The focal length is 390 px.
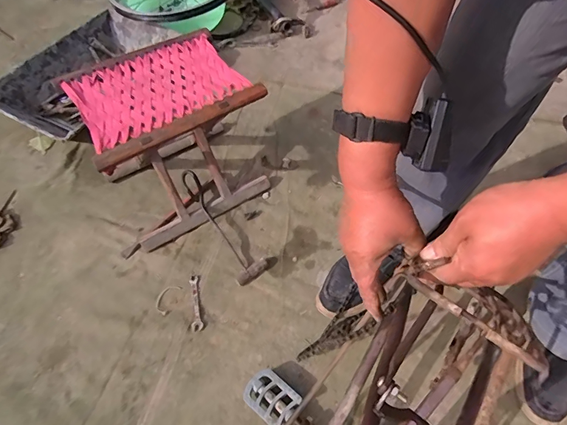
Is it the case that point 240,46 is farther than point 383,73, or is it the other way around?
point 240,46

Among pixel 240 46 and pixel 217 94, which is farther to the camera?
pixel 240 46

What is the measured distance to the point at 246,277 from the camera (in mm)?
807

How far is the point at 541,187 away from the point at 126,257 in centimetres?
77.0

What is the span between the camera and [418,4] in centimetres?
30.8

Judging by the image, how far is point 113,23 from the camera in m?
1.180

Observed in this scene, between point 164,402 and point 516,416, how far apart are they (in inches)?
23.83

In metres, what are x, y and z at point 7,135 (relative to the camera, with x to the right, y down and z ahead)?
(-0.739, -0.206, 1.052)

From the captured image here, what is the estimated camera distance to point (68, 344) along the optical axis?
745 mm

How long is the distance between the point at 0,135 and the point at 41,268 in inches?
18.25

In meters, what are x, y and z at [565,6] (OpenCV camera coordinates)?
(0.266, -0.195, 0.370)

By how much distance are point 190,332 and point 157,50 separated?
1.812 feet

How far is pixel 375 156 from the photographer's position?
14.95 inches

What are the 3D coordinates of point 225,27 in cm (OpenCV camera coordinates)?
(-19.1, -60.9, 128.8)

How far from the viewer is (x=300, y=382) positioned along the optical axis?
70.1 centimetres

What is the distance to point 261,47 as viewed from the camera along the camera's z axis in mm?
1234

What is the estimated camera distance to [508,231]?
313 millimetres

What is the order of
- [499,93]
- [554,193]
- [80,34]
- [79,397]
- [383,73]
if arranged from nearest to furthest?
[554,193], [383,73], [499,93], [79,397], [80,34]

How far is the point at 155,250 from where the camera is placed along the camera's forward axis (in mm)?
852

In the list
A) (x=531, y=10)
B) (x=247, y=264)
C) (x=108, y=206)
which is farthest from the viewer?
(x=108, y=206)

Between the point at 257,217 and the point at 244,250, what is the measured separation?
8.6 centimetres

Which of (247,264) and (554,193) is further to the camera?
(247,264)

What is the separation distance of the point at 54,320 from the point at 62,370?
4.09 inches
